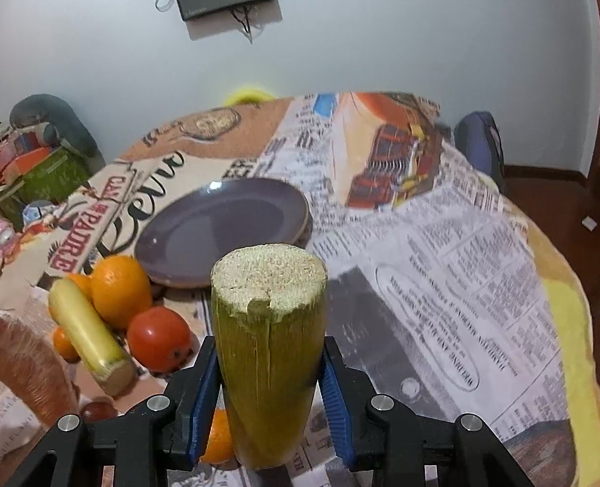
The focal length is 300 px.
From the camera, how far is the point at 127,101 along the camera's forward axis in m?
1.237

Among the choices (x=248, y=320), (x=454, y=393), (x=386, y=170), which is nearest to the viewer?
(x=248, y=320)

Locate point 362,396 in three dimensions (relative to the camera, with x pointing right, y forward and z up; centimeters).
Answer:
(1.9, 7.9, -4.4)

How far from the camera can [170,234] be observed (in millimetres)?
335

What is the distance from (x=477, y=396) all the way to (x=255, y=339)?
0.544ft

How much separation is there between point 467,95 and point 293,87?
860 mm

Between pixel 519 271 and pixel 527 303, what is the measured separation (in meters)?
0.038

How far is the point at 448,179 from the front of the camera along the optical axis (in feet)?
1.154

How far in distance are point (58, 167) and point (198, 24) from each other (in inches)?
39.47

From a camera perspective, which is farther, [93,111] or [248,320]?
[93,111]

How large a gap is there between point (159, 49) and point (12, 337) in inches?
57.57

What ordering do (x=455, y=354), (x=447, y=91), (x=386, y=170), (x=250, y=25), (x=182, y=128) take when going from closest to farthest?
(x=455, y=354), (x=386, y=170), (x=182, y=128), (x=250, y=25), (x=447, y=91)

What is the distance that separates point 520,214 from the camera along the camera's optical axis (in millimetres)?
285

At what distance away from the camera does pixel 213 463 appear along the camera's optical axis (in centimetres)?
13.0

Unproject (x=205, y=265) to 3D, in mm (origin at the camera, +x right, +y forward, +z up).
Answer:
(-92, 287, -20)

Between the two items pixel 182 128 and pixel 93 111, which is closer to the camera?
pixel 182 128

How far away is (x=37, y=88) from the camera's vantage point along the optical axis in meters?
1.074

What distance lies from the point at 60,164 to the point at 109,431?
1720 mm

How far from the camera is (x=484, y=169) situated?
1.140 m

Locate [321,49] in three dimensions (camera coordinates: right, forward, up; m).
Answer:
(0.119, 1.141, 0.856)

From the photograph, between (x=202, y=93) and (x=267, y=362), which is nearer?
(x=267, y=362)

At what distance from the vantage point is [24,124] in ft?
3.430

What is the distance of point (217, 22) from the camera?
3.438ft
